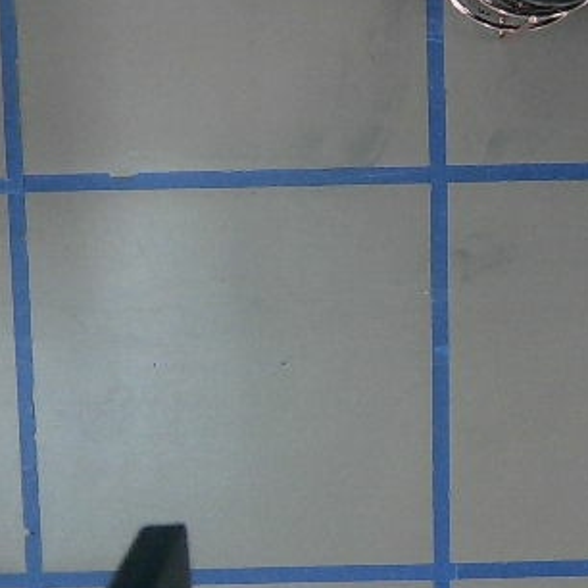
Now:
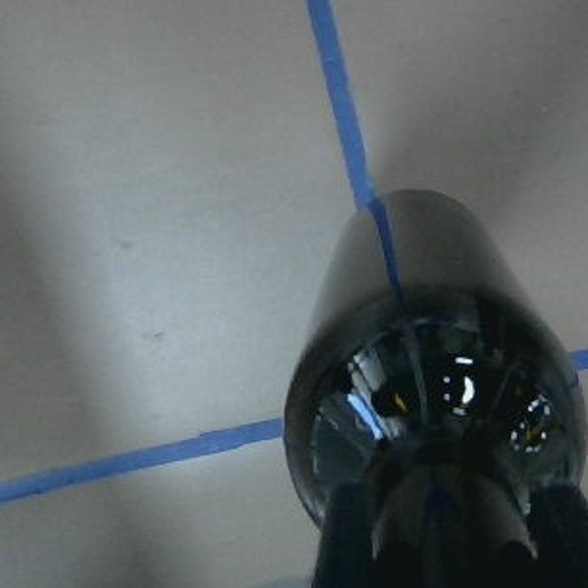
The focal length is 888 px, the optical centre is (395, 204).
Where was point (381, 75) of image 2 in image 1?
[56, 332]
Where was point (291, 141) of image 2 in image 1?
out of view
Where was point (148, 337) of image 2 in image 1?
out of view
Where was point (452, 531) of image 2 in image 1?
moved
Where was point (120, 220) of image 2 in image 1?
out of view
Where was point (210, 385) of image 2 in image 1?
out of view
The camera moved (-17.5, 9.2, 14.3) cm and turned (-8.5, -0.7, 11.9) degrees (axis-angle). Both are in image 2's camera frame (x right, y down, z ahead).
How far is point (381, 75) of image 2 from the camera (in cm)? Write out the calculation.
In image 1: (56, 332)
Lens distortion: small
Without the rotation = (56, 332) rotated by (8.5, 0.7, -11.9) degrees = (93, 265)
Parallax in x = 93 - 381 = -288 px
Pixels from centre = 93 - 395 = -302 px
Depth = (focal length * move right - pixels from centre * move ahead) / parallax = (888 * (-17.5) - (-302) * 14.3) / (-288) = (-15540 - (-4318.6)) / (-288) = -11221.4 / (-288) = 39.0 cm
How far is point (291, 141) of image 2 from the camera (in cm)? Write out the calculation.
In image 1: out of view, so can't triangulate
Depth by eye ≈ 39.2 cm
